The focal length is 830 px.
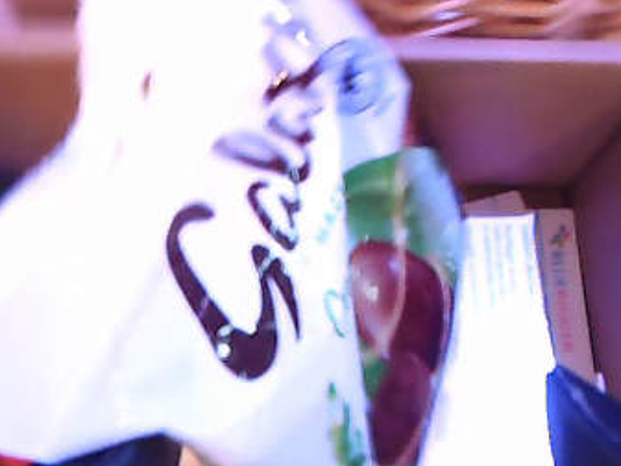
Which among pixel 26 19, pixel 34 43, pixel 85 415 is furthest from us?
pixel 26 19

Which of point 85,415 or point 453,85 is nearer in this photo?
point 85,415

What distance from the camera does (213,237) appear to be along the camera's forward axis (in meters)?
0.124

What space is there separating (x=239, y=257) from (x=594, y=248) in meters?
0.129

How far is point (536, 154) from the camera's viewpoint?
8.63 inches

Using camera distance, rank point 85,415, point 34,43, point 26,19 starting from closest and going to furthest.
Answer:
point 85,415
point 34,43
point 26,19

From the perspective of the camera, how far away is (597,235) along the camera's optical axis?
0.715 ft

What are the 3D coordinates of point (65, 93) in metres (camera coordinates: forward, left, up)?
(0.192, 0.056, 0.032)

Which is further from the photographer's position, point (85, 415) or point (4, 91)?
point (4, 91)

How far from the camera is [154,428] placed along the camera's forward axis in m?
0.110

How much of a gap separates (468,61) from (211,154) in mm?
75

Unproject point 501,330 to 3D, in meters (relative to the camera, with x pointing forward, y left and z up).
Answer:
(0.219, -0.050, -0.025)

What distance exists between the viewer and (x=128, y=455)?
10.7 cm

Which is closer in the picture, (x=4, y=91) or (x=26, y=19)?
(x=4, y=91)

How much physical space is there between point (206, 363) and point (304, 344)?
0.019 metres

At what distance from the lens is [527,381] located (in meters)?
0.214

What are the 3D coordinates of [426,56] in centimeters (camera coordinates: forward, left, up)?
(17.9, -2.5, 3.8)

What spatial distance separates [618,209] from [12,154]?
0.154 m

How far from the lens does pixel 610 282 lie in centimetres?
21.1

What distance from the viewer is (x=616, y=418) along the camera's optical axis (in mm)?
110

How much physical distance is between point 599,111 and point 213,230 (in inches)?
4.53

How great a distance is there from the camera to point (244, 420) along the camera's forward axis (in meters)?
0.120

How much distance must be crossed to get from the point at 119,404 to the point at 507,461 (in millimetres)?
133
